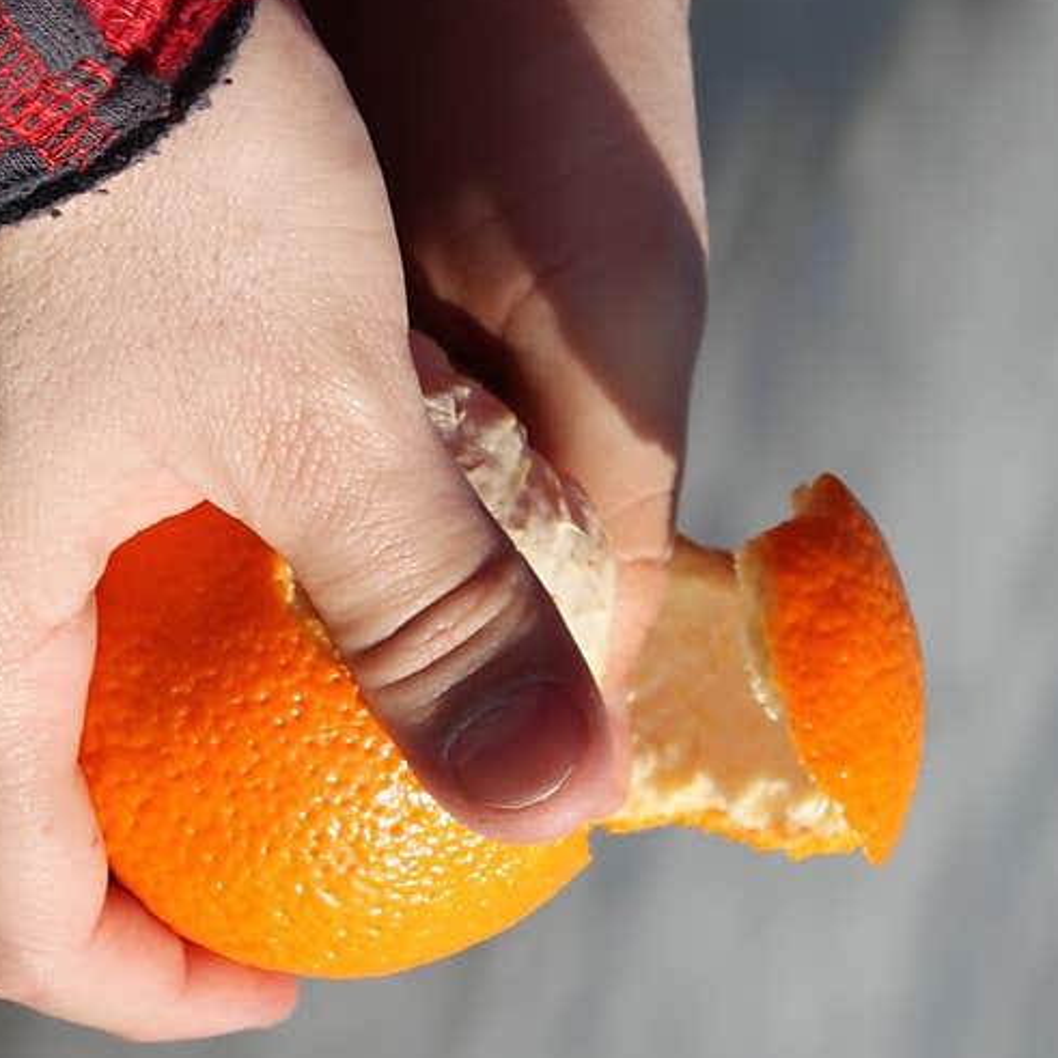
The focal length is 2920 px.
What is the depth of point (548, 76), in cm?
48.9
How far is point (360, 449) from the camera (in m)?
0.38
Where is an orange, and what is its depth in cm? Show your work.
Location: (347, 811)
Edge pixels: (89, 778), (916, 662)
Size in pixels = √((916 − 89)² + (778 − 662)²) = 835 px
Physical size ≈ 12.0 cm
Distance from the camera = focal length × physical size ÷ size in pixels = 2920 × 12.0 ÷ 835 = 42.0 cm
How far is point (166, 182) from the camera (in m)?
0.36
